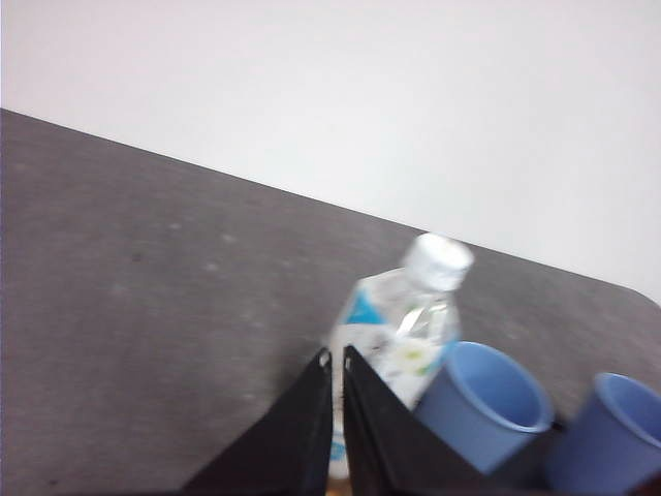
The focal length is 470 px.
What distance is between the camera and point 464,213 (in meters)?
0.891

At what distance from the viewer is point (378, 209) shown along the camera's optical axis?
2.767 ft

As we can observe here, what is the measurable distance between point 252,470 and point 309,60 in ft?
2.211

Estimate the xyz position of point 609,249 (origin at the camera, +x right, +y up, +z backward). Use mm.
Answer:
(594, -2, -1032)

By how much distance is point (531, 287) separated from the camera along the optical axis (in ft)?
2.812

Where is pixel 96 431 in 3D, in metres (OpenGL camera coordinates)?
(-0.165, -0.125, -0.322)

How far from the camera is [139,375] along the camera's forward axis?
1.218ft

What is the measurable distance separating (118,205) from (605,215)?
91.3cm

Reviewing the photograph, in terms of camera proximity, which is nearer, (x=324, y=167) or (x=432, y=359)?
(x=432, y=359)

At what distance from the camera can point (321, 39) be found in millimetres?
661

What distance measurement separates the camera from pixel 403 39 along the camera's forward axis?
2.250 feet

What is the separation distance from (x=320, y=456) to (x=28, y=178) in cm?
56.8

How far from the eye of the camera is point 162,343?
0.408 meters

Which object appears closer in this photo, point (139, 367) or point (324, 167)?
point (139, 367)

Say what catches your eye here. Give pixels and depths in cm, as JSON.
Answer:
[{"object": "pale bottle", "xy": [398, 331], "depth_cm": 24.9}]

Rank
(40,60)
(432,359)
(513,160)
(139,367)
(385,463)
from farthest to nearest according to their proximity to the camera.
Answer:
1. (513,160)
2. (40,60)
3. (139,367)
4. (432,359)
5. (385,463)

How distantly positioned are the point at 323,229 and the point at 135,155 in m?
0.293

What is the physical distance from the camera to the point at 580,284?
3.232ft
